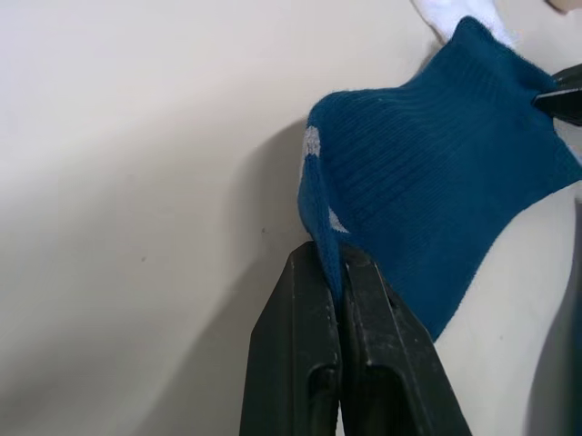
From the surface at column 215, row 344 to the surface at column 410, row 39 it is 180mm.
The surface at column 411, row 25 and the surface at column 109, row 255 sit about 194mm from each other.
The vector from the surface at column 388, row 98 to the surface at column 118, row 241 has a length of 103mm.
The distance from the camera to the surface at column 411, row 25 is 197mm.
In terms of distance to the camera, between the surface at column 79, row 299 and the surface at column 388, row 98 the larger belongs to the surface at column 388, row 98.
The range from the camera to the surface at column 215, row 344 is 82mm.
